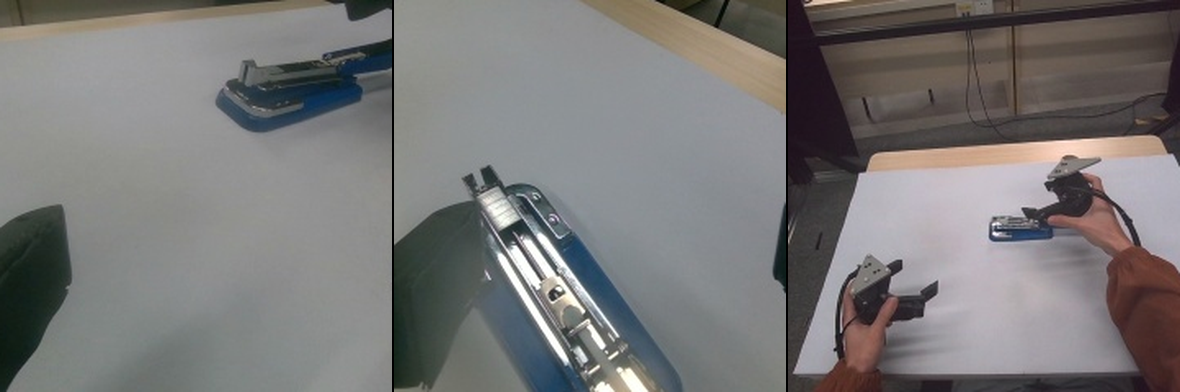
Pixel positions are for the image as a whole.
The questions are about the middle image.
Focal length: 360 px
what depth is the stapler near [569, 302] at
The camera is 13.7 cm from the stapler near [569, 302].
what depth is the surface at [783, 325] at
The camera is 15.8 cm from the surface at [783, 325].
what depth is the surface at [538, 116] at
The camera is 25.9 cm from the surface at [538, 116].
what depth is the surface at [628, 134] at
The camera is 24.2 cm from the surface at [628, 134].
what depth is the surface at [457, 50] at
The camera is 32.3 cm from the surface at [457, 50].
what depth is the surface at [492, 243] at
The camera is 16.3 cm from the surface at [492, 243].
